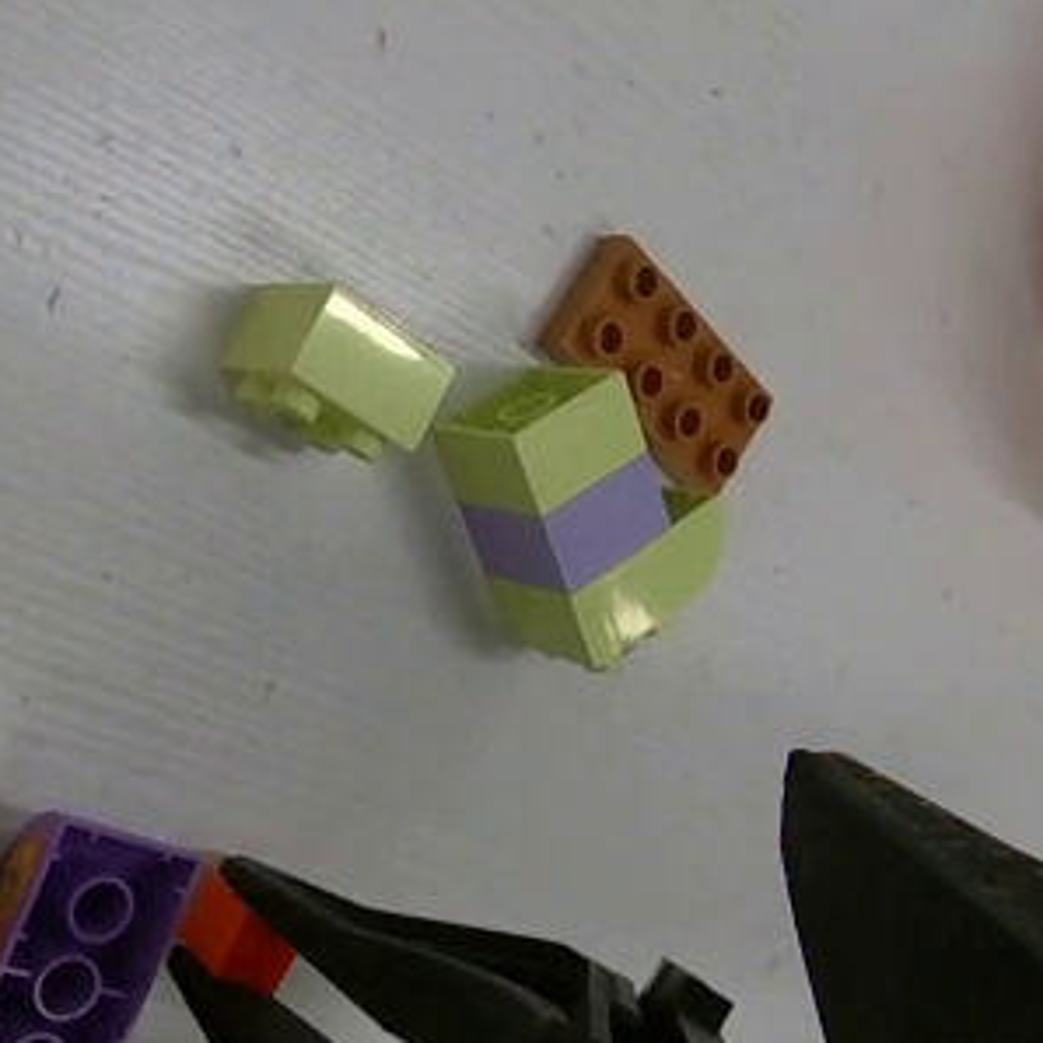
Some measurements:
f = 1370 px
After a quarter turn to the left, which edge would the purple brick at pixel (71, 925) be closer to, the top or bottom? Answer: Bottom
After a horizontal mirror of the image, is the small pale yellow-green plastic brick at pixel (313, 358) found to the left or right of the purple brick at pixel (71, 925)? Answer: Left
